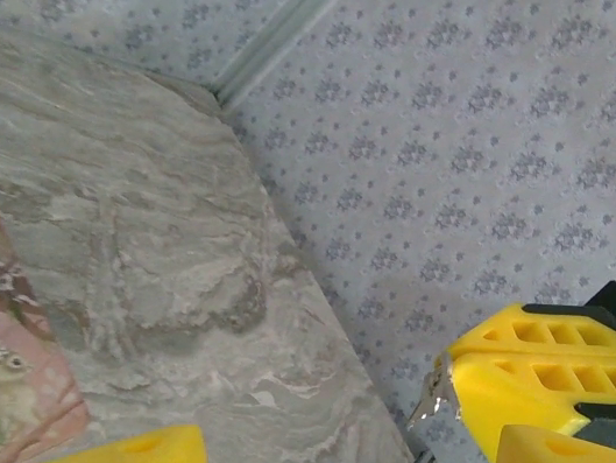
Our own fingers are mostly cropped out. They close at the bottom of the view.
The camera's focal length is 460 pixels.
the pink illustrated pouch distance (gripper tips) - 267 mm.
